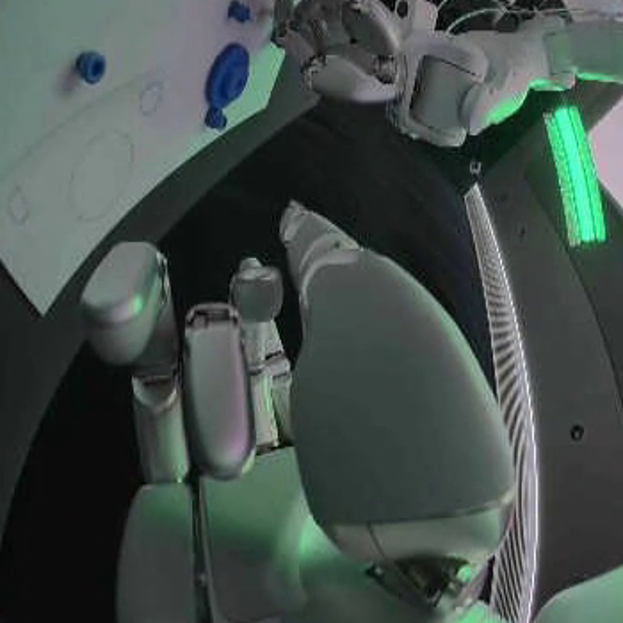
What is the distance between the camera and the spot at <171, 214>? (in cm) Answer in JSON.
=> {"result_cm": 29.4}
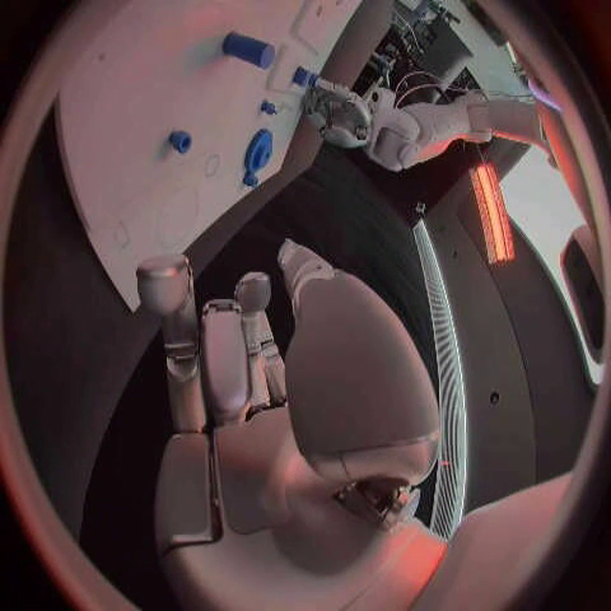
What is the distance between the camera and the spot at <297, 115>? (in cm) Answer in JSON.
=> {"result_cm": 26.5}
